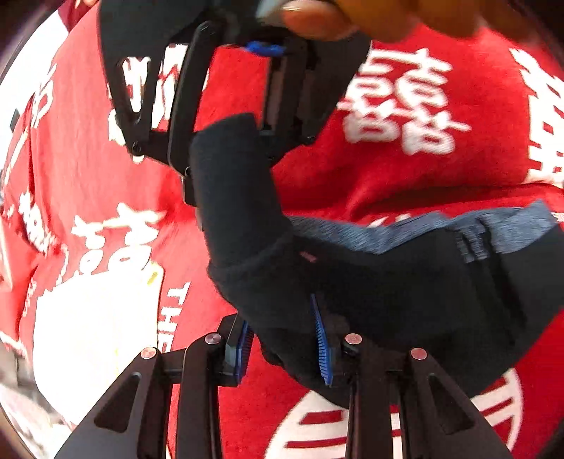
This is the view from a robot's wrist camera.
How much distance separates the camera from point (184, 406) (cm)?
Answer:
4.6 cm
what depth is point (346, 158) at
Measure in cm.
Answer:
25.1 cm
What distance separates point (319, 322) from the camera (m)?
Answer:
0.091 m
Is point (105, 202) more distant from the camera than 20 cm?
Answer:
yes
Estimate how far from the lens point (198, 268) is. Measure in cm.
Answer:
31.1 cm
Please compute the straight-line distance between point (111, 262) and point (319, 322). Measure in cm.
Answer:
49.4 cm
